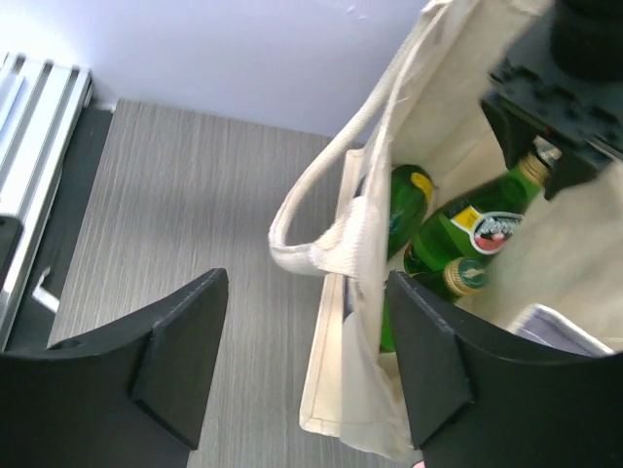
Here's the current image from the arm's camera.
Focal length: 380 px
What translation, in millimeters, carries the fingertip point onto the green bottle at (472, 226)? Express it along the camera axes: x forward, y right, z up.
138, 124, 23
